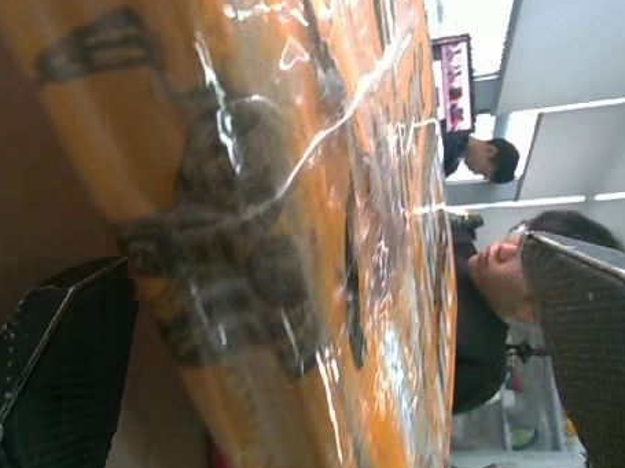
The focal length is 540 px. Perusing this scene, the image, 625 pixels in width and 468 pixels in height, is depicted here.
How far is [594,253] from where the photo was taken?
8.6 centimetres

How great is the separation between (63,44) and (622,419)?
0.085 m

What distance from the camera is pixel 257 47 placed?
0.064 m

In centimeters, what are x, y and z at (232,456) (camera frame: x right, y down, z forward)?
(-1.2, 3.2, 7.8)

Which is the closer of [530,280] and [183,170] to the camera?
[183,170]

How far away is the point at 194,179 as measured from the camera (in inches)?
2.52

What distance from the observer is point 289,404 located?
73mm

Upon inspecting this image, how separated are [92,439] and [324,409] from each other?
33 mm

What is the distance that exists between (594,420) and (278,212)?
58 mm

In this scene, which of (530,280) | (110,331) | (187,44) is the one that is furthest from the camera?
(530,280)

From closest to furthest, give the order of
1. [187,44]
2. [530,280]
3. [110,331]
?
[187,44] < [110,331] < [530,280]

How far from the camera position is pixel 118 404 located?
8.1 centimetres

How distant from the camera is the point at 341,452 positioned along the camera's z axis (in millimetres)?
78

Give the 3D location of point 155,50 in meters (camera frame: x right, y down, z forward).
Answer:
(-0.017, -0.020, 0.059)

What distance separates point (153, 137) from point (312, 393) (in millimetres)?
39

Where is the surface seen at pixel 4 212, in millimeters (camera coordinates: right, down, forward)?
(-46, -3, 78)

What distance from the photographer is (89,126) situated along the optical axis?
6.3 cm

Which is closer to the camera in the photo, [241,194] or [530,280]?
[241,194]

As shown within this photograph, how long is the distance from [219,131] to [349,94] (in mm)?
36

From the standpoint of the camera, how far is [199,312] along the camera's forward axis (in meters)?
0.070

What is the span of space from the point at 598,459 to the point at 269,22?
0.256 ft

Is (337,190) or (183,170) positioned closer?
(183,170)

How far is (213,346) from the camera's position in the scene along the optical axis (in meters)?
0.071
